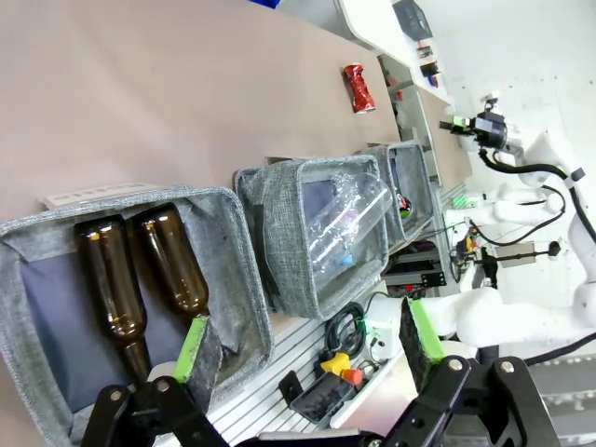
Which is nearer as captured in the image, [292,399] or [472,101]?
[292,399]

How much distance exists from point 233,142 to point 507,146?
0.707 meters

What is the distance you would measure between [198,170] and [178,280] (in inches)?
6.72

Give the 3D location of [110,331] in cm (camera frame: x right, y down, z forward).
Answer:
(-18.2, 10.1, 28.3)

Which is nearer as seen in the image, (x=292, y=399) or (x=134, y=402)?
(x=134, y=402)

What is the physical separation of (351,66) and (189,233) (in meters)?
0.610

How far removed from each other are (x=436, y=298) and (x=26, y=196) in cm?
93.4

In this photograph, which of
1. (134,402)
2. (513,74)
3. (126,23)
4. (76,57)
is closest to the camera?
(134,402)

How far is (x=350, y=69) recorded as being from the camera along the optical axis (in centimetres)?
76.6

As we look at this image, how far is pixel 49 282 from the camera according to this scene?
0.887ft

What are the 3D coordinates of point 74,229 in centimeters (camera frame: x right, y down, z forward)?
(-21.0, 0.1, 27.1)

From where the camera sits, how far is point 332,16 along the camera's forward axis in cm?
100.9

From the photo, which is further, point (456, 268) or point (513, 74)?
point (513, 74)

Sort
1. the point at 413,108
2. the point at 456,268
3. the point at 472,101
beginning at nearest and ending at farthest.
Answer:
the point at 413,108, the point at 456,268, the point at 472,101

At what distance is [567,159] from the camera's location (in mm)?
635

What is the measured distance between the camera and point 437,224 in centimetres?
184.3

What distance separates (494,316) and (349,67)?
0.712 metres

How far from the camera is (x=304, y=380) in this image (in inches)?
29.51

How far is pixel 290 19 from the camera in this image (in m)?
0.644

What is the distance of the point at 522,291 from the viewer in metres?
2.942

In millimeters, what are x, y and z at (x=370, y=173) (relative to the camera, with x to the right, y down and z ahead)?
(140, -107, 641)

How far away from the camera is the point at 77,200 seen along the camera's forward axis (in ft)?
0.863

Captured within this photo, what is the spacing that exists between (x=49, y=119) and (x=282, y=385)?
2.169 feet
